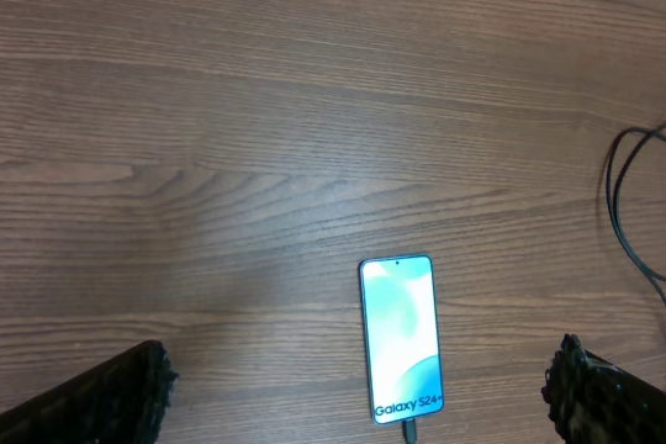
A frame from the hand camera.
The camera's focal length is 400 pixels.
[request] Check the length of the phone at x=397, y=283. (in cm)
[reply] Approx. 15.6 cm.
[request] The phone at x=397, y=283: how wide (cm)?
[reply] Approx. 7.5 cm.
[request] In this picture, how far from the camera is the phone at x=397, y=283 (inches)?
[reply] Approx. 15.6 in.
